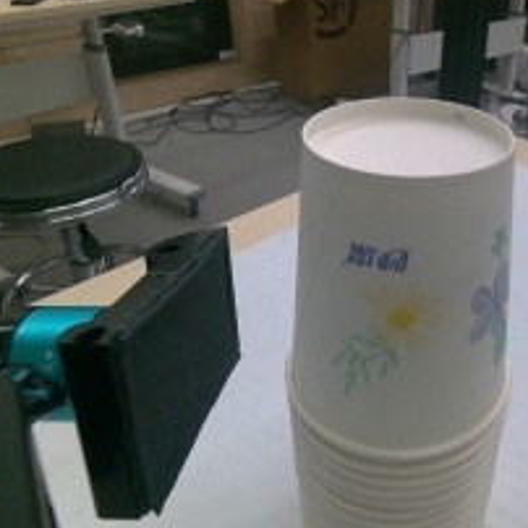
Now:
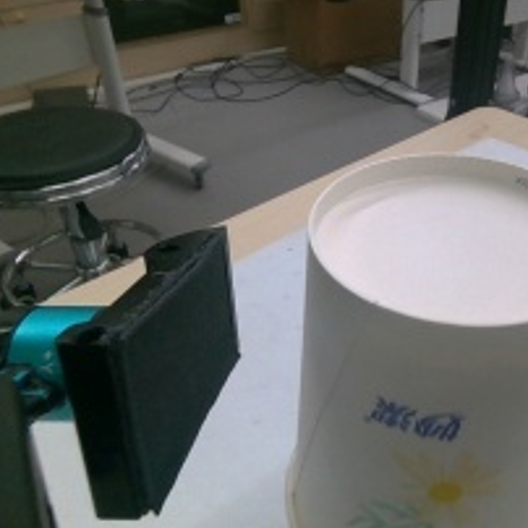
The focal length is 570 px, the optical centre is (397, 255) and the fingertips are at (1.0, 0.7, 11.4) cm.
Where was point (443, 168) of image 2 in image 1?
[400, 110]
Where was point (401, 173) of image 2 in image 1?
[368, 113]
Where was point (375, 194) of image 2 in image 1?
[350, 125]
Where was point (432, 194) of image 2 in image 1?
[394, 126]
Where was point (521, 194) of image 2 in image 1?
[460, 131]
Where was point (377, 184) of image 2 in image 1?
[351, 119]
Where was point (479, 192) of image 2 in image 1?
[428, 125]
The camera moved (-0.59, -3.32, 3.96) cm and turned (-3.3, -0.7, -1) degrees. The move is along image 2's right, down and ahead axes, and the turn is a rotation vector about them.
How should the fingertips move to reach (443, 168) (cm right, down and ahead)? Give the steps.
In image 1: (400, 110)
Lens distortion: small
With the camera's turn undone = (400, 110) rotated by (3.3, 0.7, 1) degrees = (410, 75)
Parallax in y = 75 − 168 = -93 px
Pixels from centre = 75 − 255 = -180 px
Depth = (focal length × move down − pixels from centre × move ahead) / parallax = (570 × (-3.32) − (-180) × 3.96) / (-93) = (-1892.4 − (-712.8)) / (-93) = -1179.6 / (-93) = 12.7 cm
Right of the camera = (x − centre x) × depth / focal length = (443 − 397) × 12.7 / 570 = 1.0 cm
Down from the camera = (y − centre y) × depth / focal length = (168 − 255) × 12.7 / 570 = -1.9 cm
From the fingertips = (right, down, depth) − fingertips = (1.0, -1.9, 12.7) − (1.0, 0.7, 11.4) = (0.0, -2.6, 1.3) cm
Is that point where the fingertips would close? no
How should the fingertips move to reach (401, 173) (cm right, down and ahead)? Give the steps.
In image 1: (368, 113)
Lens distortion: small
With the camera's turn undone = (368, 113) rotated by (3.3, 0.7, 1) degrees = (377, 77)
Parallax in y = 77 − 173 = -96 px
Pixels from centre = 77 − 255 = -178 px
Depth = (focal length × move down − pixels from centre × move ahead) / parallax = (570 × (-3.32) − (-178) × 3.96) / (-96) = (-1892.4 − (-704.88)) / (-96) = -1187.52 / (-96) = 12.4 cm
Right of the camera = (x − centre x) × depth / focal length = (401 − 397) × 12.4 / 570 = 0.1 cm
Down from the camera = (y − centre y) × depth / focal length = (173 − 255) × 12.4 / 570 = -1.8 cm
From the fingertips = (right, down, depth) − fingertips = (0.1, -1.8, 12.4) − (1.0, 0.7, 11.4) = (-0.9, -2.5, 1.0) cm
Is that point where the fingertips would close? no
